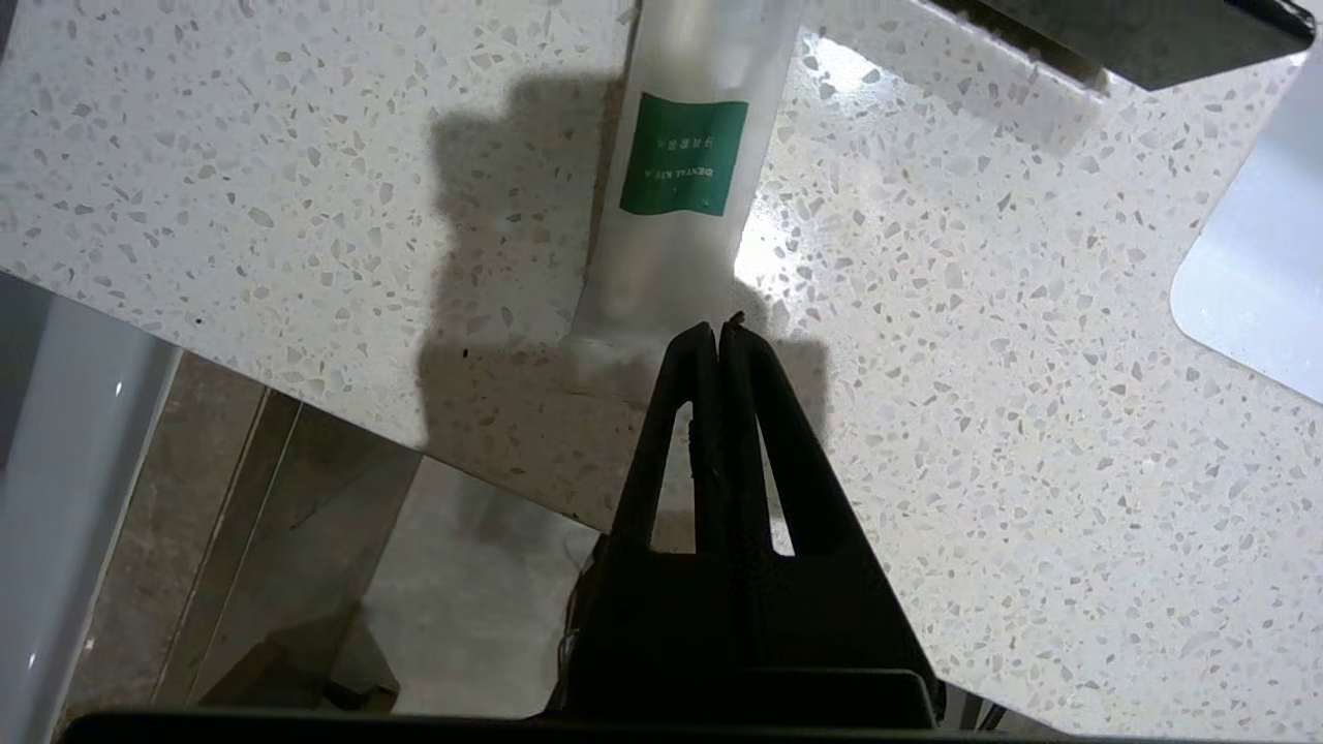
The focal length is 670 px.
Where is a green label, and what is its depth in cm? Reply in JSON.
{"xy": [685, 155], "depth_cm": 15.7}
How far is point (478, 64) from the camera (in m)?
0.178
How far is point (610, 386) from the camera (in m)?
0.196
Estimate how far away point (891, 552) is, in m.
0.206
